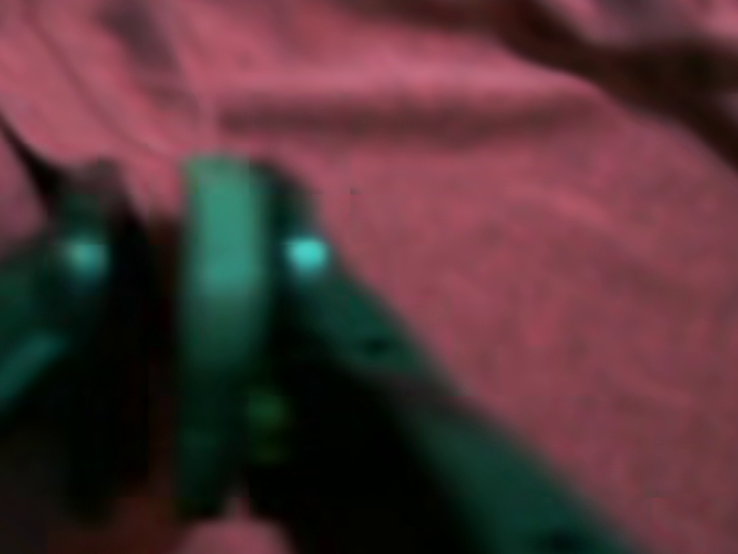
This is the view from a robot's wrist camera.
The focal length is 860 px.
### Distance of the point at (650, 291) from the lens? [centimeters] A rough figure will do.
19 cm.

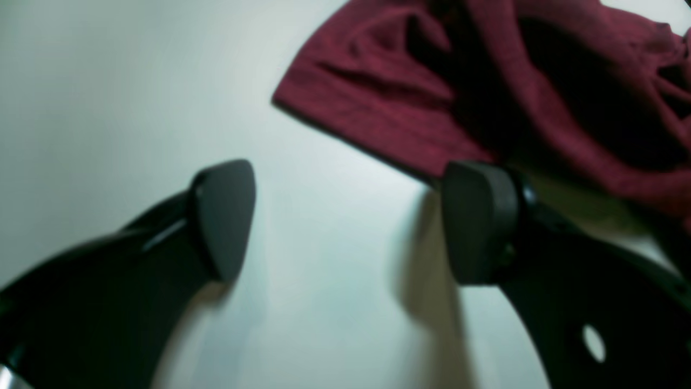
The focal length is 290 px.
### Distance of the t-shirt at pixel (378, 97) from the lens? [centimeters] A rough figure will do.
13 cm.

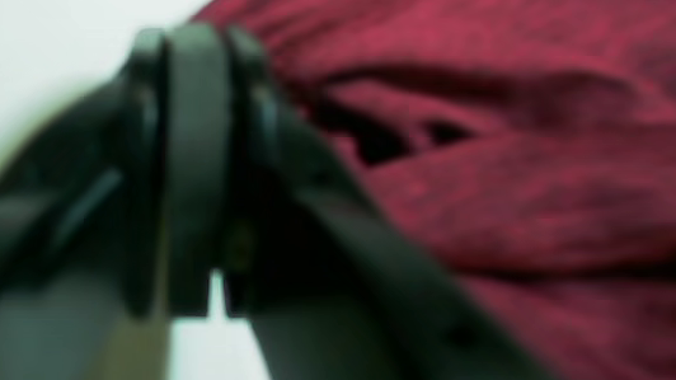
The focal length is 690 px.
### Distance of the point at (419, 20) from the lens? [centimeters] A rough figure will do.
14 cm.

